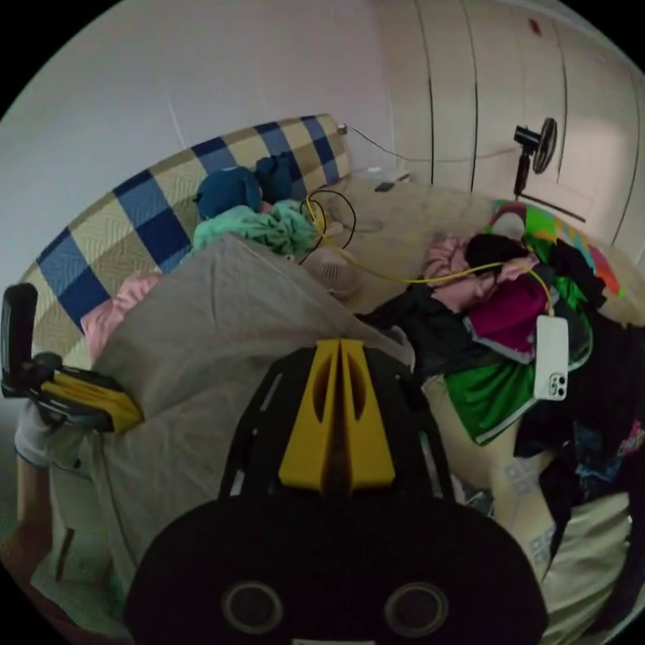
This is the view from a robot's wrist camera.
Relative to the camera, the spot at [470, 340] sits at a depth of 35.5 centimetres.
The spot at [498, 319] is at a depth of 32.2 centimetres.
Of the spot at [520, 358] and the spot at [490, 254], the more distant from the viewpoint is the spot at [490, 254].
